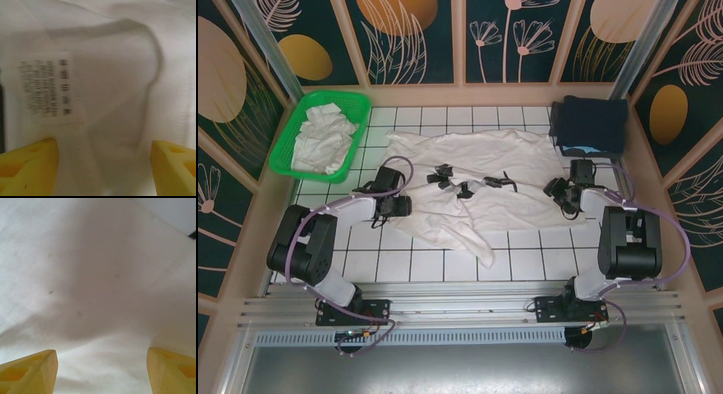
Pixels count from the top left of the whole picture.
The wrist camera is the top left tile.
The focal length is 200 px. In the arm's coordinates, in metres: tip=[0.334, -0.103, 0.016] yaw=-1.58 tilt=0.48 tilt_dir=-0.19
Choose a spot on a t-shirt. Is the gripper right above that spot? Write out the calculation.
T-shirt: at (181, 17)
Going straight down, the gripper lands at: (102, 145)
Offset right in the picture ≈ 0.041 m
Offset up in the picture ≈ 0.065 m
Picture right, in the arm's axes = (cos(yaw), sin(yaw)) = (cos(-1.58), sin(-1.58)) = (-0.009, -1.000)
Picture up, in the arm's axes = (-sin(yaw), cos(yaw)) = (1.000, -0.009)
Move = offset right × picture right + offset up × picture up = 0.041 × (-0.009, -1.000) + 0.065 × (1.000, -0.009) = (0.065, -0.042) m
New position = tip + move = (0.334, -0.103) + (0.065, -0.042) = (0.399, -0.145) m
Length of the move = √(0.065² + (-0.042)²) = 0.077 m
Lined up (within 0.02 m)? 0.077 ≥ 0.02, so no
